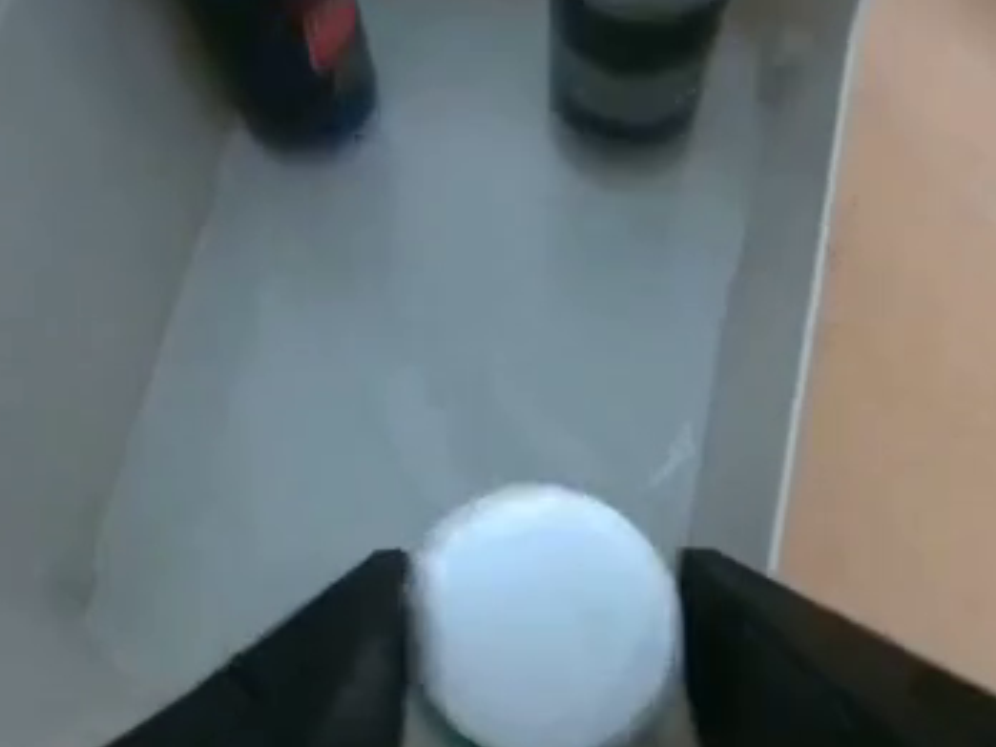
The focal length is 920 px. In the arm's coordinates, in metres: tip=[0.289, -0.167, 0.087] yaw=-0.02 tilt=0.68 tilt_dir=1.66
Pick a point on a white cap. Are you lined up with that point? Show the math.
White cap: pixel (545, 582)
Where the gripper would land if lowered straight down: (540, 580)
Offset right in the image ≈ 0.000 m
Offset up in the image ≈ -0.003 m
Image right, in the arm's axes = (cos(yaw), sin(yaw)) = (cos(-0.02), sin(-0.02)) = (1.000, -0.020)
Image up, in the arm's axes = (-sin(yaw), cos(yaw)) = (0.020, 1.000)
Move = offset right · image right + offset up · image up = 0.000 · (1.000, -0.020) + (-0.003) · (0.020, 1.000) = (0.000, -0.003) m
Target = tip + move = (0.289, -0.167) + (0.000, -0.003) = (0.289, -0.170) m
Distance to move = √(0.000² + (-0.003)²) = 0.003 m
Lined up (within 0.02 m)? 0.003 < 0.02, so yes
